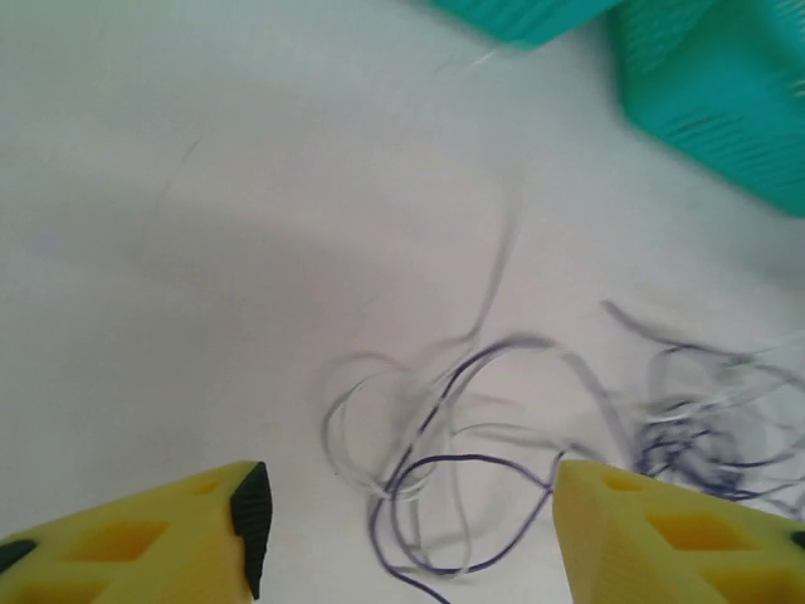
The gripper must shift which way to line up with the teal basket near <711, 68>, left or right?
right

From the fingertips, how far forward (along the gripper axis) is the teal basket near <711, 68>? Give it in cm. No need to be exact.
21

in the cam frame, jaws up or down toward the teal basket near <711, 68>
up

